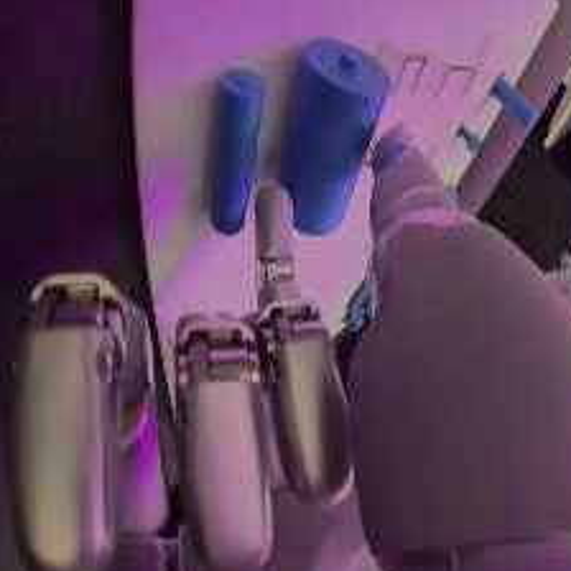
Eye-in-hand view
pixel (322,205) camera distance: 5 inches.
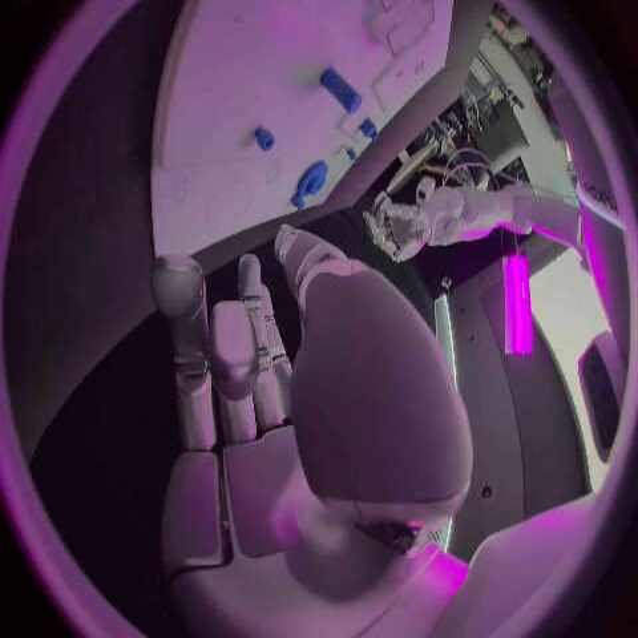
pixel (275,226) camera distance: 14 inches.
